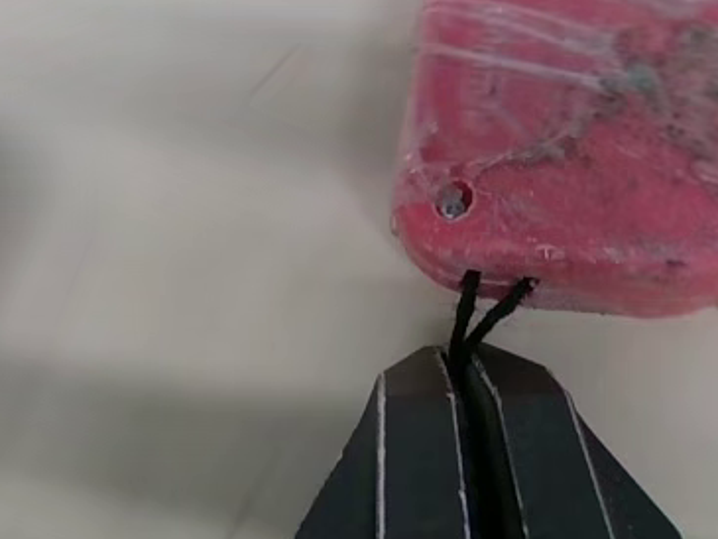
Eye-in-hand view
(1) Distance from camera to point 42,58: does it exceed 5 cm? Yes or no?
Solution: Yes
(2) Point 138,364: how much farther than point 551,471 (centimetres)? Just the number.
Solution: 3.2
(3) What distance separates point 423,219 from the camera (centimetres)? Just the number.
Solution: 8.8
